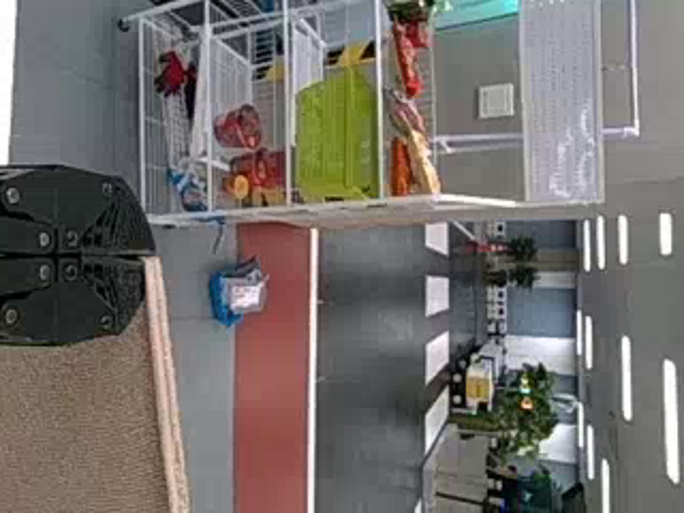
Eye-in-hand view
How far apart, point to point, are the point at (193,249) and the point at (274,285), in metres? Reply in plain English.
It comes to 0.73 m.

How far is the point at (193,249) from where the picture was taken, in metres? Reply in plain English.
That's 1.90 m.

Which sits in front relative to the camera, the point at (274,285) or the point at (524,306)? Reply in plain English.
The nearer one is the point at (274,285).

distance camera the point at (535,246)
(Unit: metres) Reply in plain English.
About 12.92 m from the camera.

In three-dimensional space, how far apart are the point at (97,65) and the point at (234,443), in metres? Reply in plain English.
I get 1.71 m.

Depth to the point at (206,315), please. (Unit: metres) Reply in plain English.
That's 1.98 m.

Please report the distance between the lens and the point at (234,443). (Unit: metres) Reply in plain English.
2.17 m.

